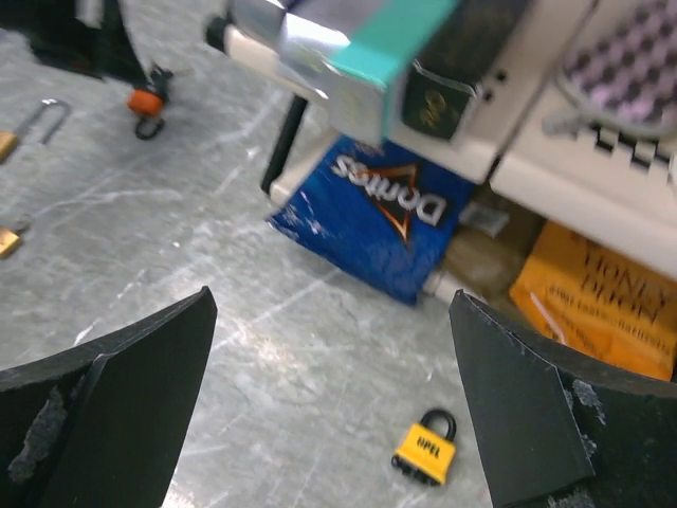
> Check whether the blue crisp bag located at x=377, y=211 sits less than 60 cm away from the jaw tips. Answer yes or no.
yes
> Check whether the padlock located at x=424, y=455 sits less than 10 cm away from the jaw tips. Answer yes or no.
no
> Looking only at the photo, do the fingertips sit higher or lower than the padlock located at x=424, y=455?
higher
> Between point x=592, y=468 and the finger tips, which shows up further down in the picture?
point x=592, y=468
